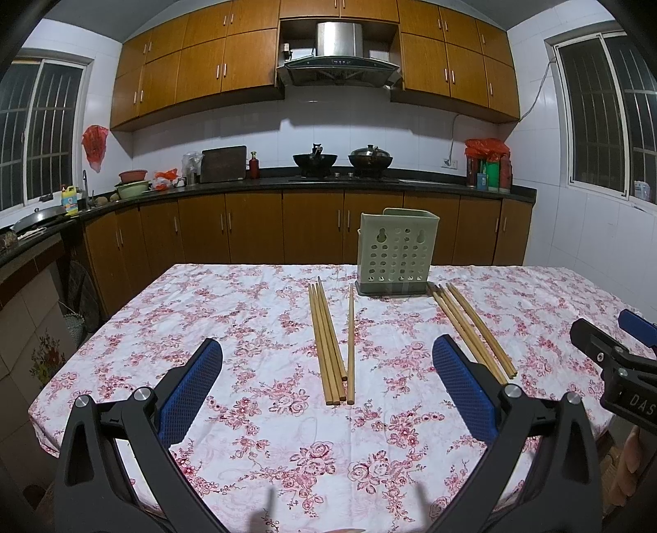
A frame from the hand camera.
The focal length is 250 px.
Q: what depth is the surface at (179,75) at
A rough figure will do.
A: 129 cm
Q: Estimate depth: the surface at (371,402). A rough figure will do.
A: 22 cm
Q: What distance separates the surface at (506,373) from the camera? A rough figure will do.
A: 23 cm
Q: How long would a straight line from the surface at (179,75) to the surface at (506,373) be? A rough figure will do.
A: 237 cm
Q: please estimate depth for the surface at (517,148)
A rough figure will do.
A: 156 cm
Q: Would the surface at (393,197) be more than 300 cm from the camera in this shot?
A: no
